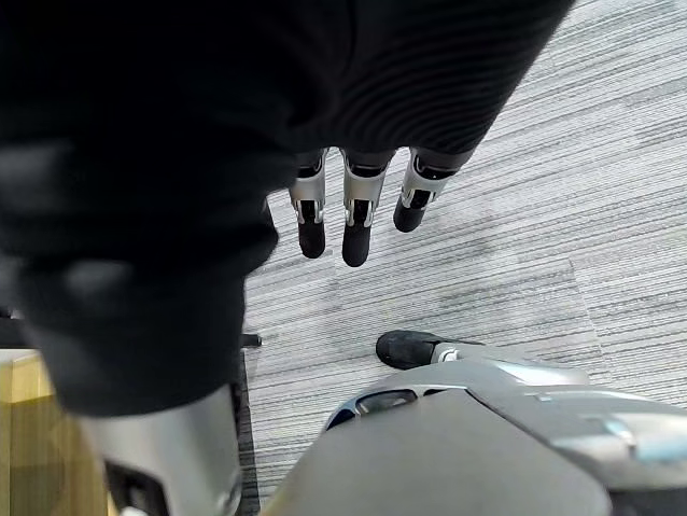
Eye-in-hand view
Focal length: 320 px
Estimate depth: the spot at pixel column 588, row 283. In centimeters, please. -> About 48.5cm from the camera.
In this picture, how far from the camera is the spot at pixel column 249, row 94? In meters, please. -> I'd estimate 0.044m.
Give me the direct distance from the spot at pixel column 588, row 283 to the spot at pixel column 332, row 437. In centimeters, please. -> I get 52.2cm.
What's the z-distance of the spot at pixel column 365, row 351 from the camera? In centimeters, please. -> 56.8cm from the camera.
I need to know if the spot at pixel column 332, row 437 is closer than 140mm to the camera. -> yes
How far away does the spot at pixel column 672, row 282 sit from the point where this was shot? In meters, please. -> It's about 0.454m away.
